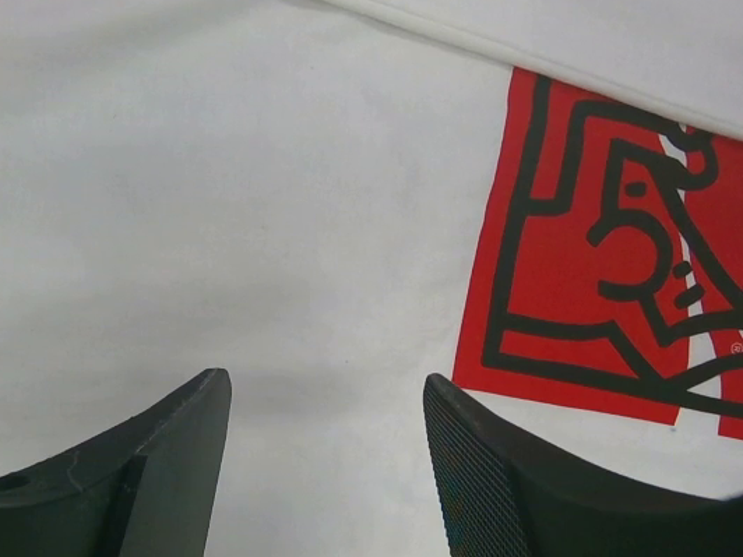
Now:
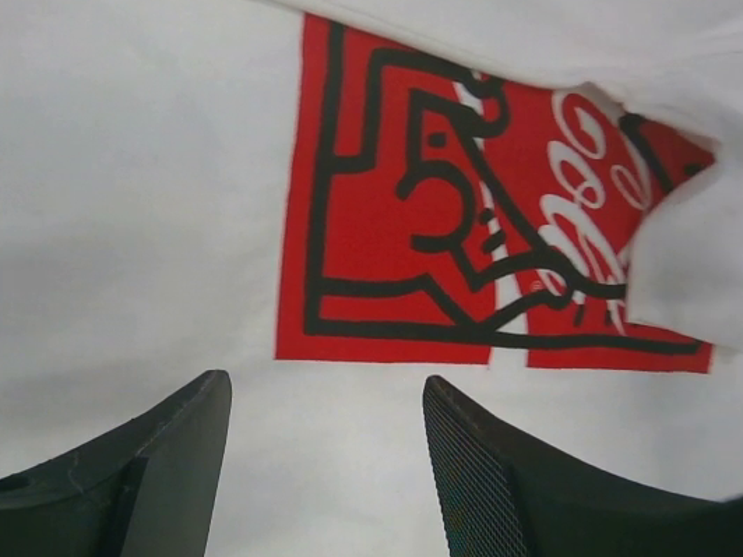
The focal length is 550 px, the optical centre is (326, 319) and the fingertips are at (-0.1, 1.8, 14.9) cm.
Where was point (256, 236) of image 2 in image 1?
[449, 266]
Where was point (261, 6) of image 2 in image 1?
[475, 61]
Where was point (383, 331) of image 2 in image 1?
[561, 373]
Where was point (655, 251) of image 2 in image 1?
out of view
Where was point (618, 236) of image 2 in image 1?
out of view
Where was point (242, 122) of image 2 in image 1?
[447, 162]
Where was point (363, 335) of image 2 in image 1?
[540, 375]
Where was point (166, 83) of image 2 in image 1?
[385, 125]
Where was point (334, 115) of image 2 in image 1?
[533, 160]
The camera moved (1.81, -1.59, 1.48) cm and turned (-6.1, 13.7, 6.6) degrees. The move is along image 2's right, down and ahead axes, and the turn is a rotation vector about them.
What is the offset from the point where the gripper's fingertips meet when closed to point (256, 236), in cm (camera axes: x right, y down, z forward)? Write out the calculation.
Match in image 1: (449, 266)
Lens distortion: small
Corrected for the turn = (449, 266) rotated by (6.1, -13.7, -6.6) degrees = (306, 202)
Parallax in x = 306 - 256 = 50 px
Pixels from centre = 306 - 326 = -20 px
Depth = (focal length * move right - pixels from centre * move ahead) / parallax = (550 * 1.81 - (-20) * 1.48) / 50 = (995.5 - (-29.6)) / 50 = 1025.1 / 50 = 20.5 cm
Right of the camera = (x - centre x) * depth / focal length = (256 - 326) * 20.5 / 550 = -2.6 cm
Down from the camera = (y - centre y) * depth / focal length = (236 - 319) * 20.5 / 550 = -3.1 cm
From the fingertips = (right, down, depth) - fingertips = (-2.6, -3.1, 20.5) - (-0.1, 1.8, 14.9) = (-2.5, -4.9, 5.6) cm
Would the fingertips close on that exact spot? no
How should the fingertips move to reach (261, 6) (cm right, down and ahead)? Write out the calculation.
Match in image 1: (475, 61)
Lens distortion: small
Corrected for the turn = (475, 61) rotated by (6.1, -13.7, -6.6) degrees = (310, -14)
Parallax in x = 310 - 261 = 49 px
Pixels from centre = 310 - 326 = -16 px
Depth = (focal length * move right - pixels from centre * move ahead) / parallax = (550 * 1.81 - (-16) * 1.48) / 49 = (995.5 - (-23.68)) / 49 = 1019.18 / 49 = 20.8 cm
Right of the camera ≈ -2.5 cm
Down from the camera ≈ -12.0 cm
From the fingertips = (right, down, depth) - fingertips = (-2.5, -12.0, 20.8) - (-0.1, 1.8, 14.9) = (-2.4, -13.8, 5.9) cm
Would the fingertips close on that exact spot? no
